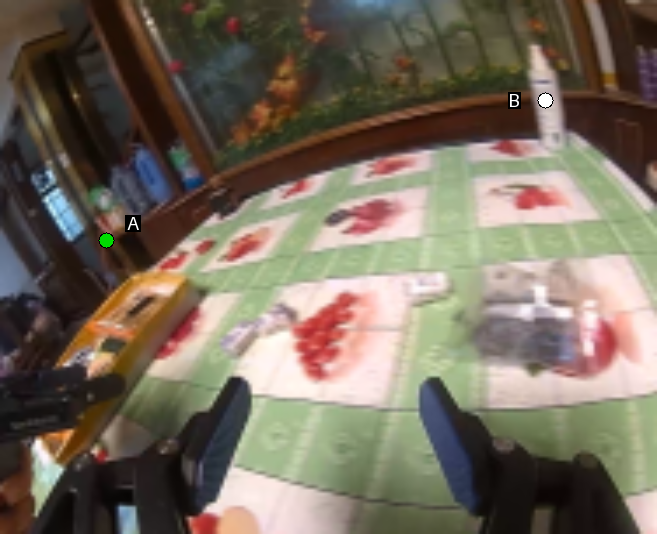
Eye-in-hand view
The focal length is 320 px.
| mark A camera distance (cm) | 185 |
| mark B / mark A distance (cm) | 242 |
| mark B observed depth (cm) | 35 |
